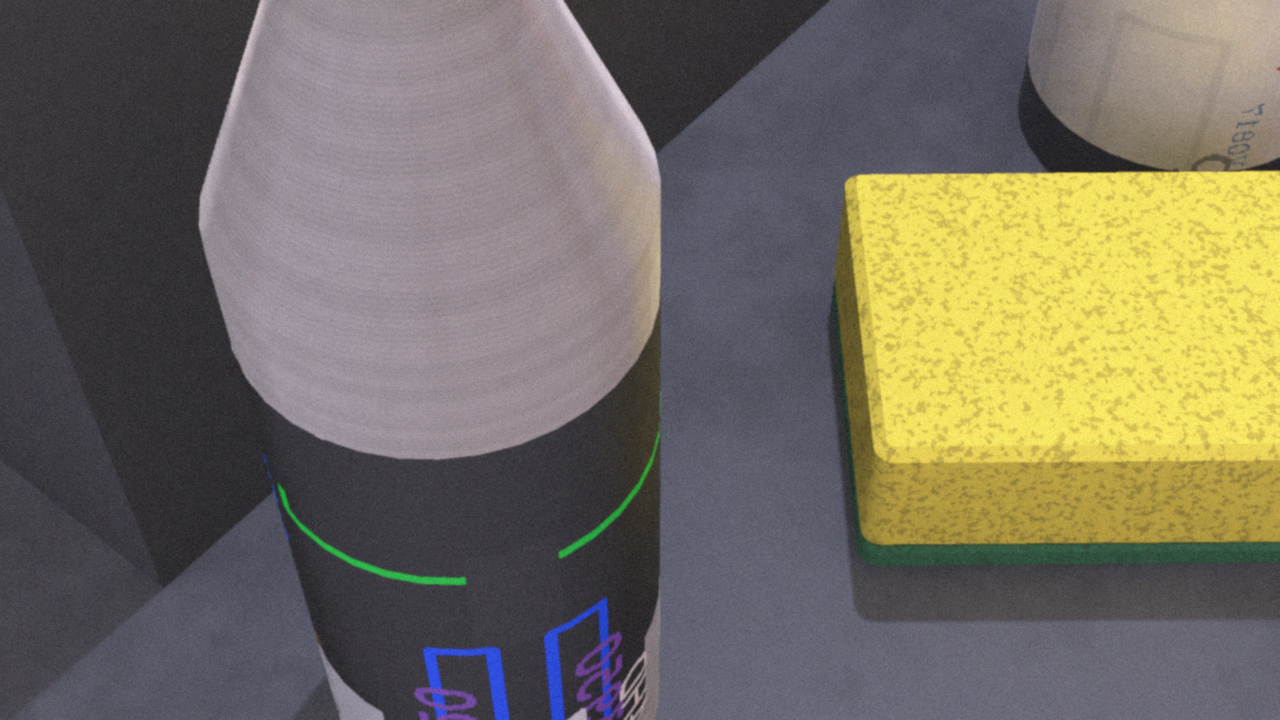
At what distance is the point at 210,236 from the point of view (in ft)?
0.669

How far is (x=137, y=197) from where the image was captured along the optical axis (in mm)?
264

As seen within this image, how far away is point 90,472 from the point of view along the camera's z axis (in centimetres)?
30.3

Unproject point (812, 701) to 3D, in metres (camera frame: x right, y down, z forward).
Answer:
(0.030, 0.060, 0.305)

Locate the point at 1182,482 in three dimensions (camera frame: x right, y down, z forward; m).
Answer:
(0.094, 0.021, 0.302)

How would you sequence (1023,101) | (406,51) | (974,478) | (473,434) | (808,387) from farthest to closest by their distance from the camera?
(1023,101) > (808,387) > (974,478) > (473,434) > (406,51)

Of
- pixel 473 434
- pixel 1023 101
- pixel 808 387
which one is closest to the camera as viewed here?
pixel 473 434

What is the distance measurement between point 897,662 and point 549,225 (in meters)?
0.147

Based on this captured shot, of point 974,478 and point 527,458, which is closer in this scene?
point 527,458

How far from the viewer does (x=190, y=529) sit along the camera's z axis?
1.046ft

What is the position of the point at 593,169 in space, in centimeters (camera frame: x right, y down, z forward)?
(-0.5, -2.1, 19.6)

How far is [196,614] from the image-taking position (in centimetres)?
31.8

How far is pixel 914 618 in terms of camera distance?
0.316 m

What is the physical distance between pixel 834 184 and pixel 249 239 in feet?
0.692

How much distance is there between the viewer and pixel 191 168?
271 millimetres

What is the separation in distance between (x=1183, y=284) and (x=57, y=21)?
0.200 meters

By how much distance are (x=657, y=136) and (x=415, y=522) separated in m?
0.188

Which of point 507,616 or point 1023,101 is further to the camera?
point 1023,101

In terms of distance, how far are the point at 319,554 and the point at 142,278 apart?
0.212 ft

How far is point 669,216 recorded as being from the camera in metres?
0.381

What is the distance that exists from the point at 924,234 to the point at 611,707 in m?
0.112

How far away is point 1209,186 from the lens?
33.6 cm

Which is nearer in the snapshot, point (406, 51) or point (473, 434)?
point (406, 51)
